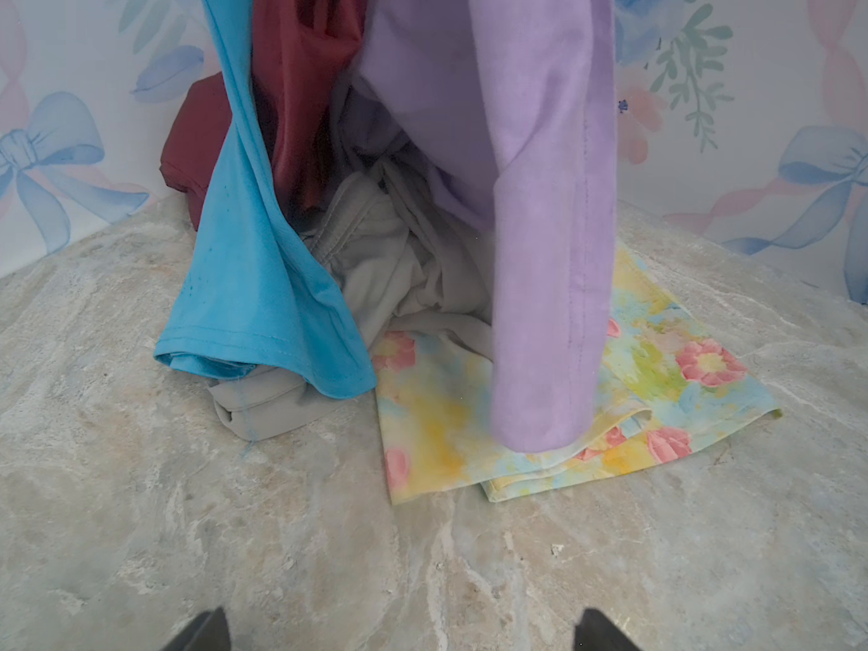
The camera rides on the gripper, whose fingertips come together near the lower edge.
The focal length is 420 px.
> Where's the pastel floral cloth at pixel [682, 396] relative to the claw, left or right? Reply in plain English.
Right, I think.
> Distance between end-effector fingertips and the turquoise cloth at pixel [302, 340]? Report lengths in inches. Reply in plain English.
I'd put it at 7.5 in.
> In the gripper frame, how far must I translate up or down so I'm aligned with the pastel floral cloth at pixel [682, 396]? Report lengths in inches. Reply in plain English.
The up/down offset of the pastel floral cloth at pixel [682, 396] from the tool axis, in the gripper's frame, is 2.6 in down.
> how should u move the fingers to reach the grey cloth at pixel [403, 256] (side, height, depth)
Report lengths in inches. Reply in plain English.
To get to the grey cloth at pixel [403, 256]: 0.2 in to the right, 1.2 in up and 10.1 in forward.
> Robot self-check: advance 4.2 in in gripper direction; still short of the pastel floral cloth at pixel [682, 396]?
Yes
